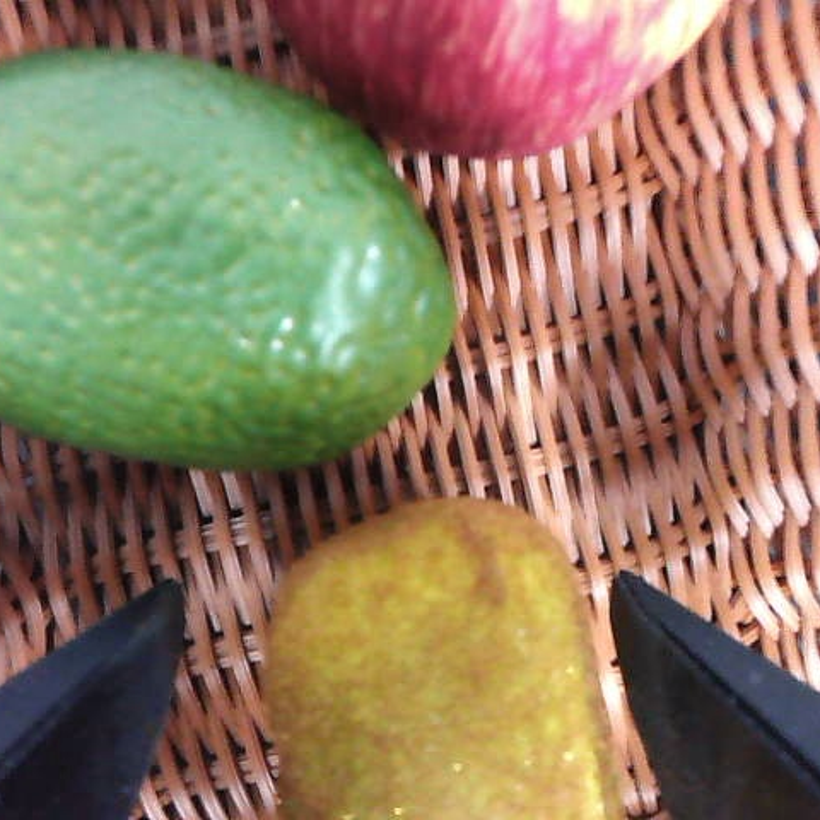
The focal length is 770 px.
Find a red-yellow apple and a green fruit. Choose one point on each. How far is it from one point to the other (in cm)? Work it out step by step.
Red-yellow apple: pixel (491, 60), depth ≈ 9.5 cm
Green fruit: pixel (156, 257), depth ≈ 9.4 cm
Difference across the image ≈ 4.7 cm
Depth difference = 9.5 - 9.4 = 0.1 cm
Distance = sqrt(difference across the image^2 + depth difference^2) = sqrt(4.7^2 + 0.1^2) = 4.7 cm
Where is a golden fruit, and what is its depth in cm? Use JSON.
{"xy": [431, 667], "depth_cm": 10.3}
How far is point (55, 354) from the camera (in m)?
0.098
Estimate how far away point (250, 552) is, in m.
0.146
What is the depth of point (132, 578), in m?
0.146
